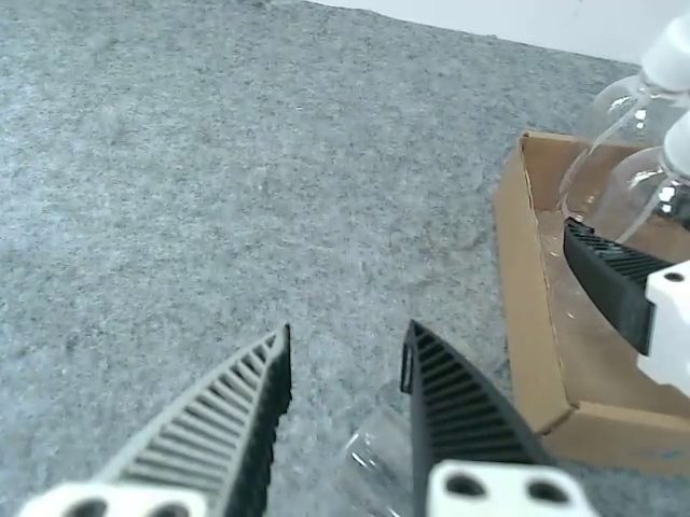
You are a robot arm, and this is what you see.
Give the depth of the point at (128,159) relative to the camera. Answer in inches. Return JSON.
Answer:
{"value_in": 12.5}
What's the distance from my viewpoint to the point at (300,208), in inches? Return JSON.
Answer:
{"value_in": 11.7}
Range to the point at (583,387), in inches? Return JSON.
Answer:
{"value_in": 9.2}
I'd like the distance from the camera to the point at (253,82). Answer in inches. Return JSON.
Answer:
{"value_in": 14.7}
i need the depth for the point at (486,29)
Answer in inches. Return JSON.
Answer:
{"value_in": 16.7}
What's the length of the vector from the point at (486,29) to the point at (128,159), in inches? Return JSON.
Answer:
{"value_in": 12.4}
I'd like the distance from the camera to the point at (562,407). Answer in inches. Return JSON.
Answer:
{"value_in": 7.0}
